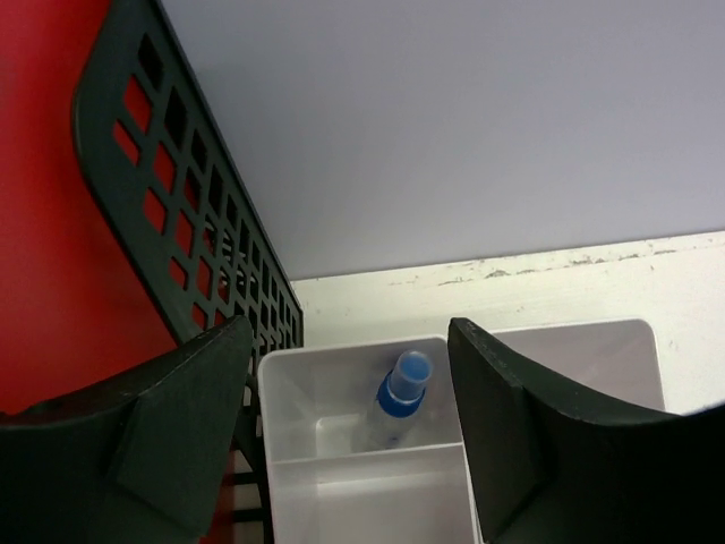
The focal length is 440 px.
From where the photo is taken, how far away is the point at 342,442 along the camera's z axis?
12.22 inches

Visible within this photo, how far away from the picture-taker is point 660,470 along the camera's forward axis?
0.048 meters

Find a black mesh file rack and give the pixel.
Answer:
(193,215)

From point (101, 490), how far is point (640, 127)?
0.320 meters

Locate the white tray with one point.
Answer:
(340,477)

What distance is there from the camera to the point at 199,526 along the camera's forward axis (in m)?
0.107

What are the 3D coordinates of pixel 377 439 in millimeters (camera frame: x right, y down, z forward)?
(8, 112, 308)

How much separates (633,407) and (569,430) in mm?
20

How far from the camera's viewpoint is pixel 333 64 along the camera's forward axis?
0.218 metres

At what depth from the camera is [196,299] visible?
0.580ft

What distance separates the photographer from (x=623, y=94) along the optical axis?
24.9cm

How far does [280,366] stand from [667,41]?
257 millimetres

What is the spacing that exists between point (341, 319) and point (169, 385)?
279 millimetres

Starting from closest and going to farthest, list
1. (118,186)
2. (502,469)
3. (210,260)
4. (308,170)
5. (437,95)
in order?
(502,469)
(118,186)
(210,260)
(437,95)
(308,170)

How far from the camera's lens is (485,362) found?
0.104 m

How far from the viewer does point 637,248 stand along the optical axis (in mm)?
380

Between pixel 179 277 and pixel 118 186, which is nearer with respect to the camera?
pixel 118 186

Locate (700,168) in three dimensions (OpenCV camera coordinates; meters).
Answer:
(0.239, -0.078, 0.311)

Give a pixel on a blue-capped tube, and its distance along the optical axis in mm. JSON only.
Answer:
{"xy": [402, 391], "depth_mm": 222}

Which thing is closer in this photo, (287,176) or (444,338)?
(444,338)
